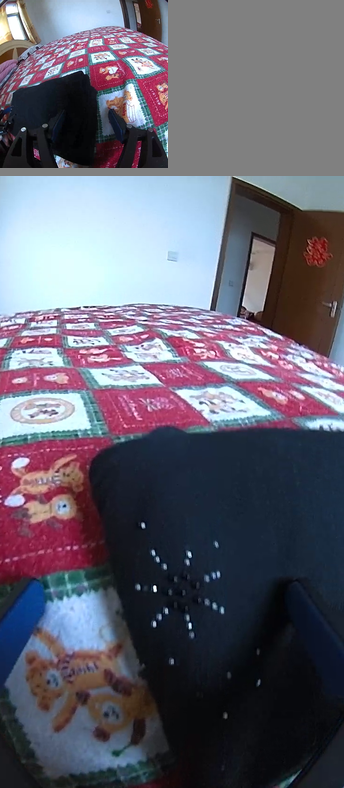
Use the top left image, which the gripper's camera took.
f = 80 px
Which is farther out, the spot at pixel 145,71 or the spot at pixel 30,38? the spot at pixel 30,38
Which is nearer in depth, the spot at pixel 119,119 or the spot at pixel 26,45? the spot at pixel 119,119
Between the spot at pixel 30,38 and the spot at pixel 21,76, what's the distance? 169.2 cm
What's the z-distance of the spot at pixel 23,85 from the camera? 29.7 cm
depth from camera for the spot at pixel 93,33 72.3 cm
Tell me if the spot at pixel 21,76 is nearer to the camera than 20 cm. Write 1 for yes and 0 for no. 0
Please estimate how far the spot at pixel 119,119 lies from the spot at pixel 26,45. 197.3 cm
